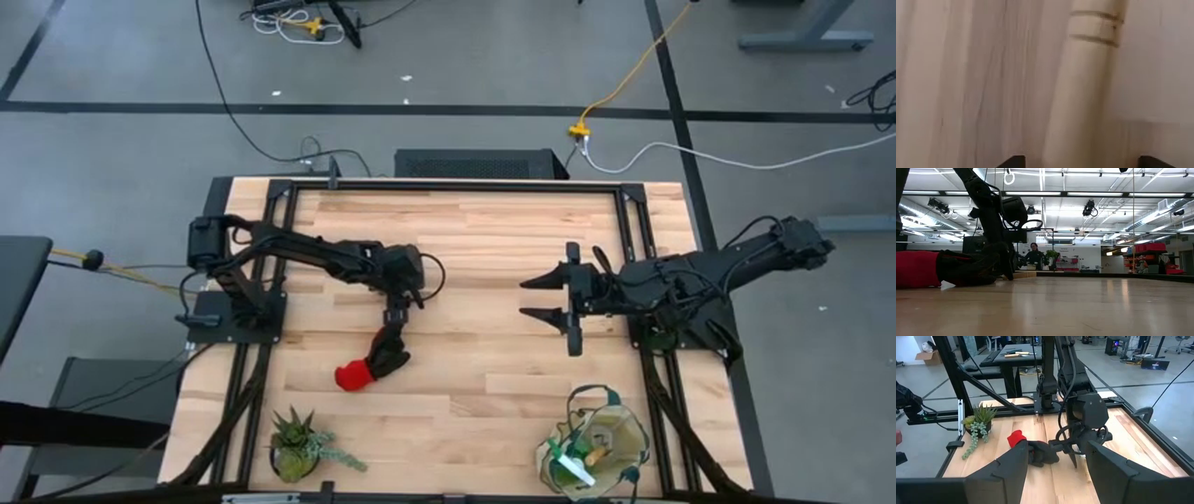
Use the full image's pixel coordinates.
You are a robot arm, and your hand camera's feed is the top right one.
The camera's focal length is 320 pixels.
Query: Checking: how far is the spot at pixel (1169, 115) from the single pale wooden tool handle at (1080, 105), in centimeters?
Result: ~4cm
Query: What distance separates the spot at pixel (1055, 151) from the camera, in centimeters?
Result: Its depth is about 10cm.
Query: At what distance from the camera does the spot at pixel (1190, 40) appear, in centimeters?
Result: 11cm.
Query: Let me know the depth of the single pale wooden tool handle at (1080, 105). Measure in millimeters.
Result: It's 96mm away.
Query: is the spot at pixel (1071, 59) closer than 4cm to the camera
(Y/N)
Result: N
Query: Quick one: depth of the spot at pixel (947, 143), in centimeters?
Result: Approximately 12cm.
